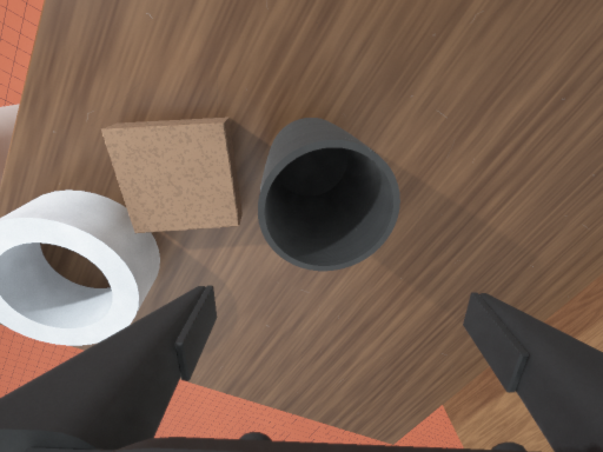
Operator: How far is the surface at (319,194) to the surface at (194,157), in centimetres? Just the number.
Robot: 9.8
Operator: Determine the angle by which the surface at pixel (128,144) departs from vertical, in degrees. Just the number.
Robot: 90
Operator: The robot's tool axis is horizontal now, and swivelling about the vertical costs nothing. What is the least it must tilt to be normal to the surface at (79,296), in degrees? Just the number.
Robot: 0
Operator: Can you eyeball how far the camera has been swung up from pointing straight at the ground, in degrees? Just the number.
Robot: 28
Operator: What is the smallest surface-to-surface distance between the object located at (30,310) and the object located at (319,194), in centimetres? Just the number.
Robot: 10.9
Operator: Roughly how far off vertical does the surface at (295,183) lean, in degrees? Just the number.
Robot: 90
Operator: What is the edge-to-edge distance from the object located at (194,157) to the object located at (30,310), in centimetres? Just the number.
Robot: 0.4
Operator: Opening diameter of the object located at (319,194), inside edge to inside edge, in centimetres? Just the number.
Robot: 6.5
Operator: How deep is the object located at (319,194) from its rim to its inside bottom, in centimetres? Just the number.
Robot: 9.3
